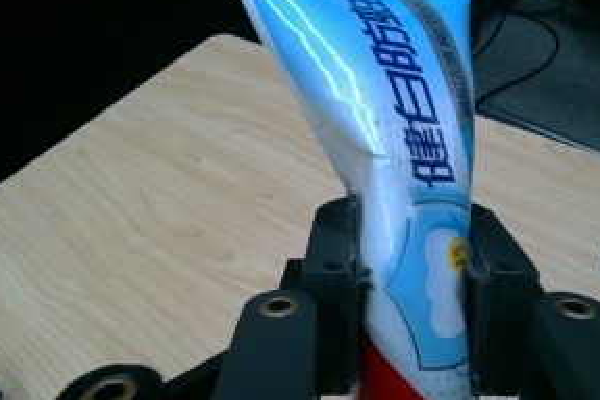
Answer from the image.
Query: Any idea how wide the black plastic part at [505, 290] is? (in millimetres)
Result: About 15 mm.
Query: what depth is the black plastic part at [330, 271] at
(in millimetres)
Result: About 95 mm.
